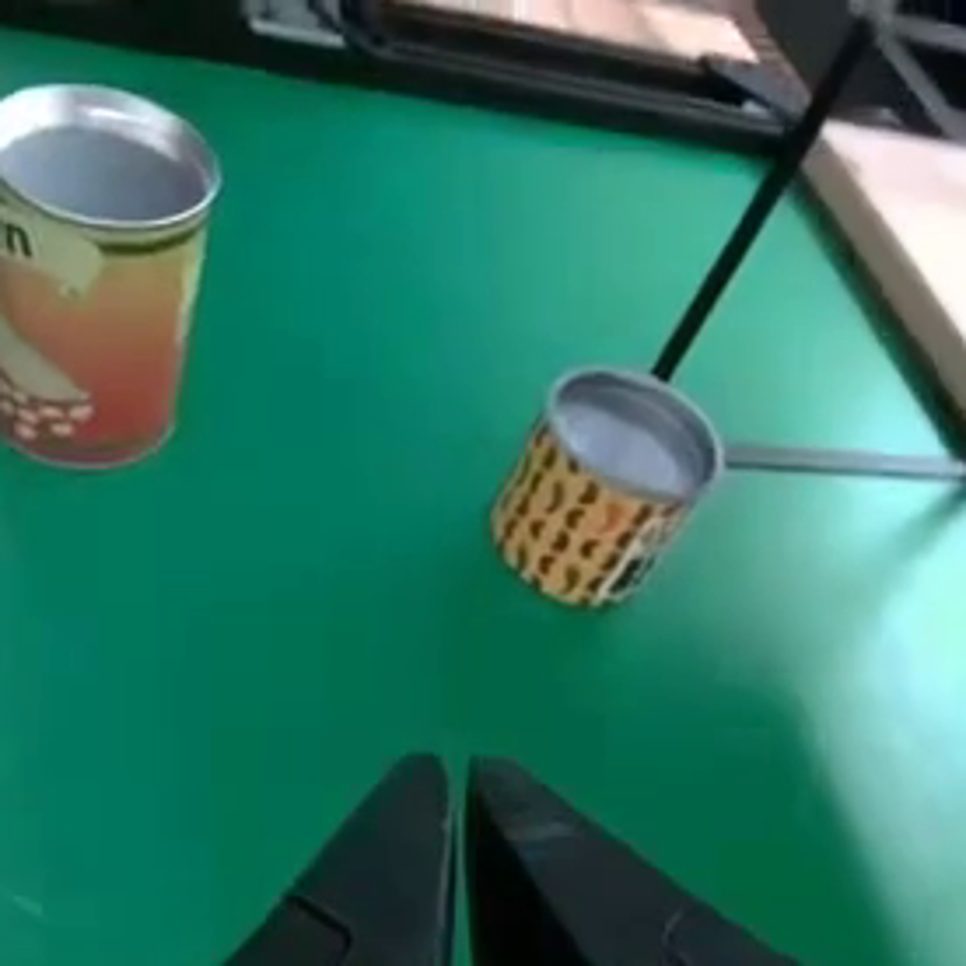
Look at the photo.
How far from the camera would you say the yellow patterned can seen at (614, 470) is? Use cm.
37.9 centimetres.
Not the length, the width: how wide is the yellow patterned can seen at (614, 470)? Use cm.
5.8 centimetres.
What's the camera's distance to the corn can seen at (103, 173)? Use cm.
34.6 centimetres.
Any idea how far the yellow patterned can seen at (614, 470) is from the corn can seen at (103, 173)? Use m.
0.188 metres.
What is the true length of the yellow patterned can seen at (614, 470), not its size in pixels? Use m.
0.085 metres.
